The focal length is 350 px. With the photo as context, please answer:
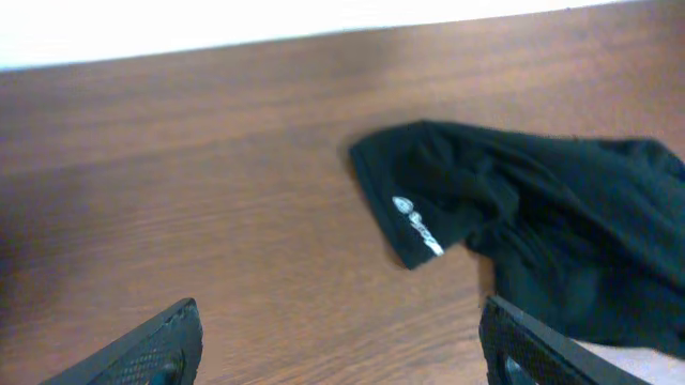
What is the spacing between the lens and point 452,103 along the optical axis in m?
0.439

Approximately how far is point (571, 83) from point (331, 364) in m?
0.481

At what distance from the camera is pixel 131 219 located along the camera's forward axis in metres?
0.329

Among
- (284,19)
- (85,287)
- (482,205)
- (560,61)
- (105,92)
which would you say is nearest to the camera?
(85,287)

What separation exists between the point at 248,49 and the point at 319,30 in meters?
0.100

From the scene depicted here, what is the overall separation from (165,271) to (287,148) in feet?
0.562

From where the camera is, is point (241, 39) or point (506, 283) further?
point (241, 39)

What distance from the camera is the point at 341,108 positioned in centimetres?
41.7

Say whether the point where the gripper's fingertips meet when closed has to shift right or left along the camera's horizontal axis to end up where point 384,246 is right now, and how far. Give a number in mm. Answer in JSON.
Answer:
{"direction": "right", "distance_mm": 42}

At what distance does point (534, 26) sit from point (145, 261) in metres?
0.613

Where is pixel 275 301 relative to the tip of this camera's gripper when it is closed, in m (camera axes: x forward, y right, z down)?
(0.213, -0.059, 0.062)

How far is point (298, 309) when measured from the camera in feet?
1.008

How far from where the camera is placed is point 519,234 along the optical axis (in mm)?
356

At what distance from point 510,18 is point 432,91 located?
8.61 inches

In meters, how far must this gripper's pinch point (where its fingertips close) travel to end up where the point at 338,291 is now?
0.230

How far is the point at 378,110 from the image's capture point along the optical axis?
421 millimetres

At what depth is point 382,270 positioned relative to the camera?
33.2 centimetres

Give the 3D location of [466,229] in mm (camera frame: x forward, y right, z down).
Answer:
(348, 123, 36)

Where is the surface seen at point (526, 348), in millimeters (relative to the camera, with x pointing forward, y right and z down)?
(73, 39, 33)

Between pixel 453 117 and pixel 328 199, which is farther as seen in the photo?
pixel 453 117

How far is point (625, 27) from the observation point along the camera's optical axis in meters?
0.555

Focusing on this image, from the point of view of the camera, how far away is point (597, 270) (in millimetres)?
344

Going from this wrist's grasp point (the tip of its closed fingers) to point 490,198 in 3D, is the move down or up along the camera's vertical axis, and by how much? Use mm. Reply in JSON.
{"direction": "up", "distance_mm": 28}

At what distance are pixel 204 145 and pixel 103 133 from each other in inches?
4.27

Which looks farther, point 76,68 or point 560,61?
point 560,61

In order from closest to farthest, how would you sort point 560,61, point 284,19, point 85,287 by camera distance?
point 85,287
point 284,19
point 560,61

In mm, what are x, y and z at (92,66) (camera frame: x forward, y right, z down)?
(408, -298, -150)
